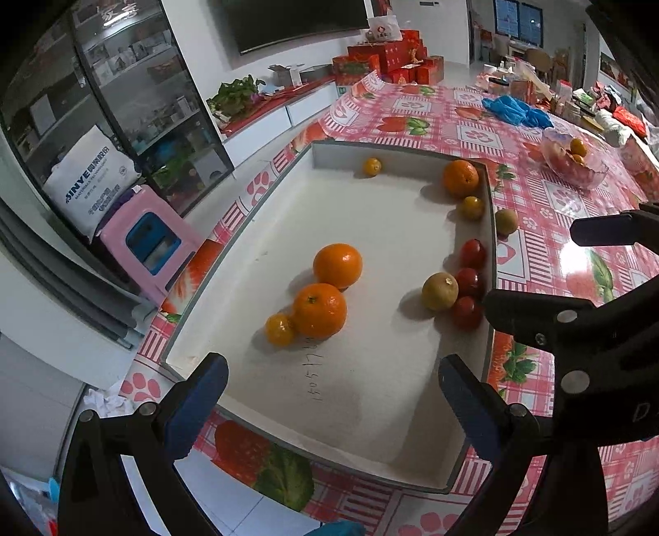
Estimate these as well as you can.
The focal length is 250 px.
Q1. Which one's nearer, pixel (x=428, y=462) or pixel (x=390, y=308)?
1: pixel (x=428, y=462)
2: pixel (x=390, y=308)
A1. 1

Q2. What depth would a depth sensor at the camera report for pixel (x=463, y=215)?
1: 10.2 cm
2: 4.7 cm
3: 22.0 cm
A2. 3

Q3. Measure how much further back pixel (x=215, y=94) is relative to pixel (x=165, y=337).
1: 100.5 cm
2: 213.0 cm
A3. 1

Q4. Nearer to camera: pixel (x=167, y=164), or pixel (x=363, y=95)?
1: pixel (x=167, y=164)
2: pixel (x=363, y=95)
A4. 2

